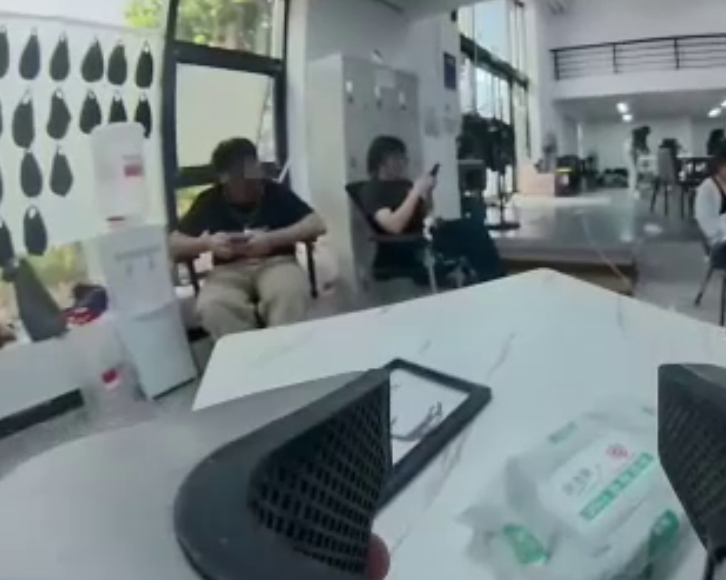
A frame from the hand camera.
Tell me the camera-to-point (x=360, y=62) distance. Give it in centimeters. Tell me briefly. The camera is 232 cm from point (x=360, y=62).
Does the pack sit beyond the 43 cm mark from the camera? No.
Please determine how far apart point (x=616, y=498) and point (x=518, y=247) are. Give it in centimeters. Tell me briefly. They're about 278 cm apart.
